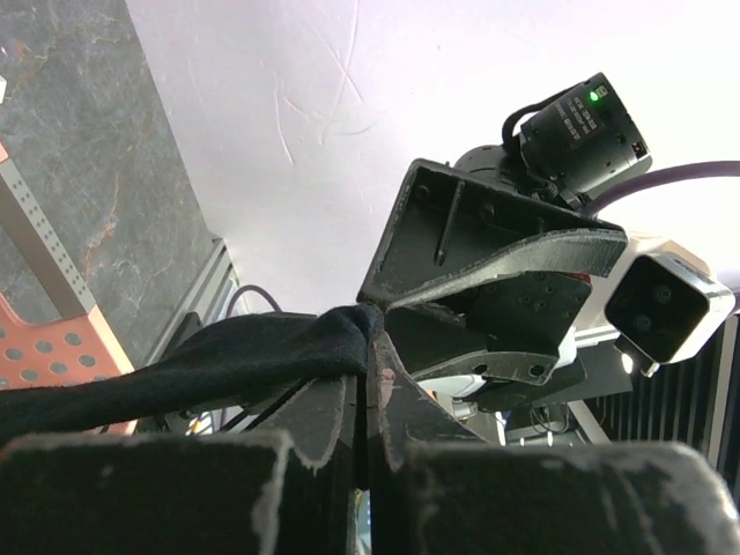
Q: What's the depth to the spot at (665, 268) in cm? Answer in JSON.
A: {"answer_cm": 23.3}
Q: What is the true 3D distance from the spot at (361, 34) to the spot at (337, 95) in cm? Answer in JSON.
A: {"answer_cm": 8.3}
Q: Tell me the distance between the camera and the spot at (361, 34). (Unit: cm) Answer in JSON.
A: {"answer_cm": 65.3}
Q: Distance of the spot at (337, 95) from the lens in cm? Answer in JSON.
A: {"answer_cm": 68.3}
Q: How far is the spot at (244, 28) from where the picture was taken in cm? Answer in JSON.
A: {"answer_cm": 63.9}
